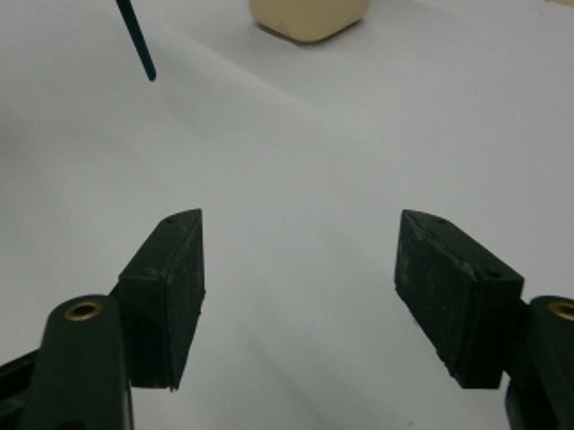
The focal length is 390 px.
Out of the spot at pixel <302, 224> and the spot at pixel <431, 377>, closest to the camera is the spot at pixel <431, 377>.
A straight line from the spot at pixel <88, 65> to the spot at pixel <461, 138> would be 29cm long.
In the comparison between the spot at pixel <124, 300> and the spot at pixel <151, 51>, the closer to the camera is the spot at pixel <124, 300>.
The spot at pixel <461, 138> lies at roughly 23cm from the camera.
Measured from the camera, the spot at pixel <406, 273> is 10cm away.
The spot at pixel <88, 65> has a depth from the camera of 31cm.
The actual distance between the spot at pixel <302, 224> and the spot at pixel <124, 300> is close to 14cm.
